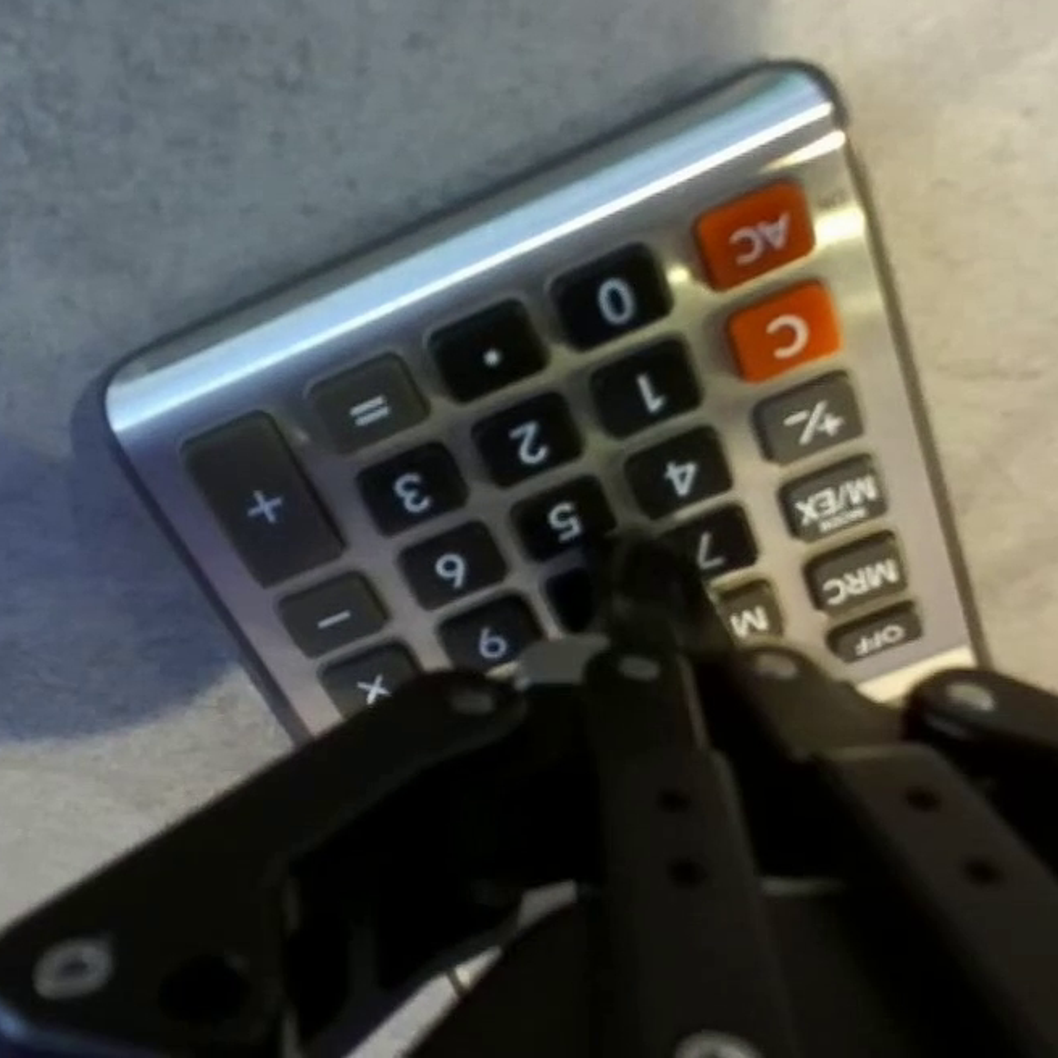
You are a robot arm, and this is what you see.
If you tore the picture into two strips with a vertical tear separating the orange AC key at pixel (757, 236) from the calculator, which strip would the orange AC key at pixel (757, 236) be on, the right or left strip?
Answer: right
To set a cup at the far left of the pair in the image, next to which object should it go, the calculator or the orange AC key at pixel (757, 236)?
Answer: the calculator
